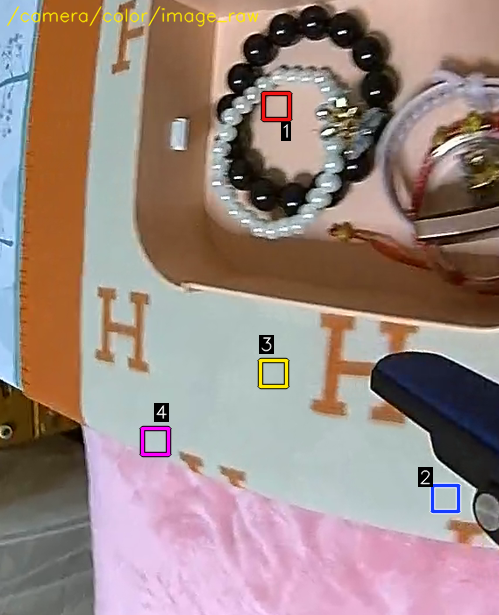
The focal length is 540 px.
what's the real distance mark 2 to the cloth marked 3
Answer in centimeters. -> 9.9 centimetres
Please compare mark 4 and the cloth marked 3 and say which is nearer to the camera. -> the cloth marked 3
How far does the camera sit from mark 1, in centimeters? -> 23.1 centimetres
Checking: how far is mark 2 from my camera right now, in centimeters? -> 21.1 centimetres
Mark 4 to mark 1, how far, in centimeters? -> 19.7 centimetres
